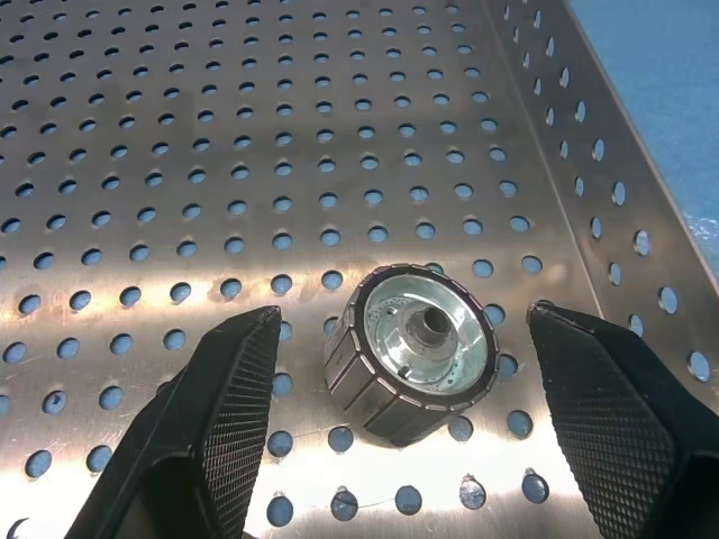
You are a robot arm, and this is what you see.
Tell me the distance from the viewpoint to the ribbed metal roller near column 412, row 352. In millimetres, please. 100 mm.
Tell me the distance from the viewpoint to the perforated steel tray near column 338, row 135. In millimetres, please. 177 mm.
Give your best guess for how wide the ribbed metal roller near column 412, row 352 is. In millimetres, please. 35 mm.
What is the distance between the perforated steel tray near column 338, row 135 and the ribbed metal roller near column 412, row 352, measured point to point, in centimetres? 10.6 cm.
